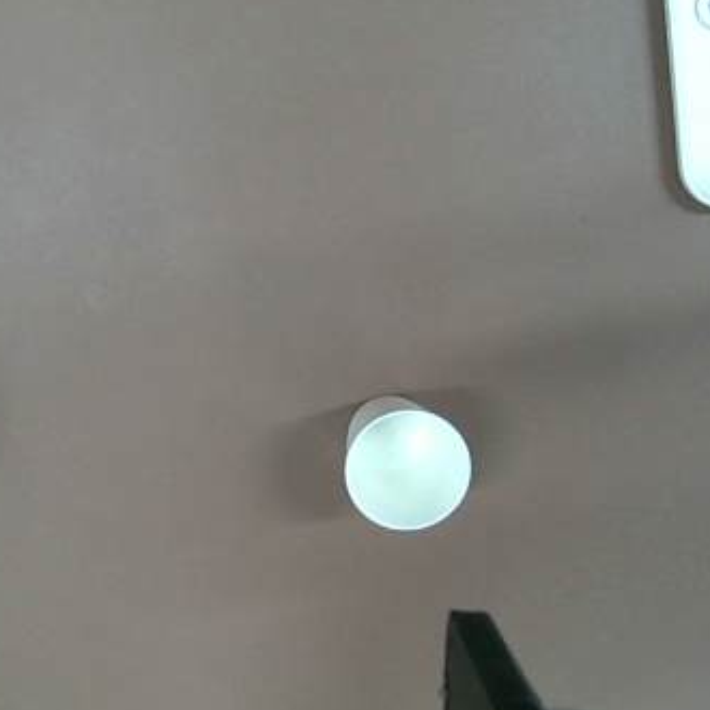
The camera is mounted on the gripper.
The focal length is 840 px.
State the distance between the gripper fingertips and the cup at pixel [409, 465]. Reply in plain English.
The fingertips are 0.371m from the cup at pixel [409, 465].
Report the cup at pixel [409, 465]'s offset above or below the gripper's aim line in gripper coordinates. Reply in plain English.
The up/down offset of the cup at pixel [409, 465] from the tool axis, in the gripper's own frame, is 0.046m down.
